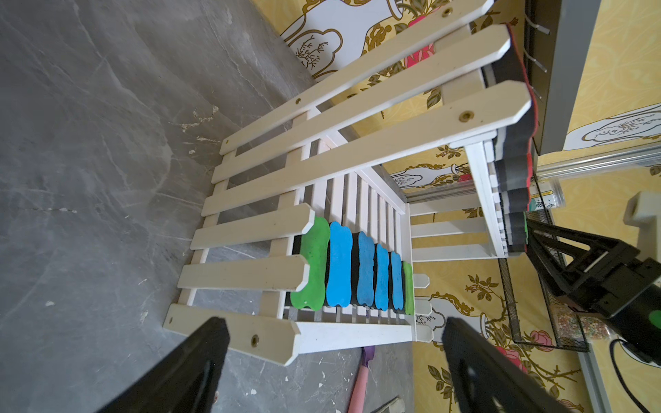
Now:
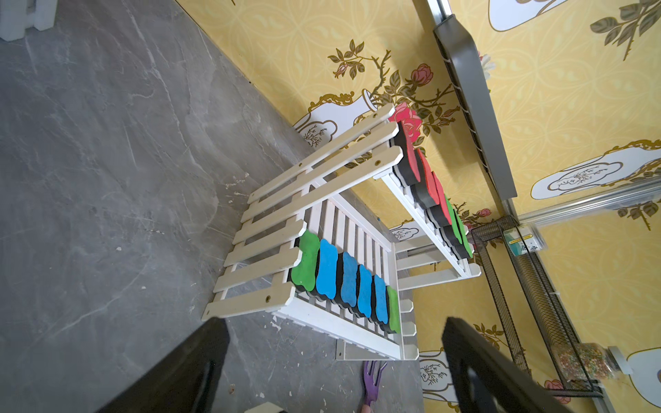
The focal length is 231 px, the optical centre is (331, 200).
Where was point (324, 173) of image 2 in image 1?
[343, 123]
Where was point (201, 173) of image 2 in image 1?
[137, 107]
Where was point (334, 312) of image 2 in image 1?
[345, 315]
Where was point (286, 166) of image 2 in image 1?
[274, 99]
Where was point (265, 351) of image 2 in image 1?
hidden
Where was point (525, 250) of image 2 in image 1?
[540, 207]
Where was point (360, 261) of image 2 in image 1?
[375, 237]
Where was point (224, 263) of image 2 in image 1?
[190, 245]
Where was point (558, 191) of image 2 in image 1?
[592, 142]
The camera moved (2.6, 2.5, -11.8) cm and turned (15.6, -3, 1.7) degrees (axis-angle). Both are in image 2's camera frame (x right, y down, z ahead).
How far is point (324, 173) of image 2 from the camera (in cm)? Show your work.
Same point in image 1: (343, 123)
Lens distortion: small
With the camera's turn undone = (343, 123) rotated by (-15.6, 3, -1.7) degrees = (353, 188)
Shift in x = 353 − 324 = 29 px
Pixels from centre = 353 − 331 = 22 px
Depth = (focal length × move right − pixels from centre × move ahead) ÷ shift = (231 × 2.6 − 22 × (-11.8)) ÷ 29 = (600.6 − (-259.6)) ÷ 29 = 860.2 ÷ 29 = 29.7 cm
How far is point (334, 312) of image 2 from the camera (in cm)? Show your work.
Same point in image 1: (345, 315)
Lens distortion: small, but non-square pixels can throw off triangulation
Depth ≈ 31.7 cm
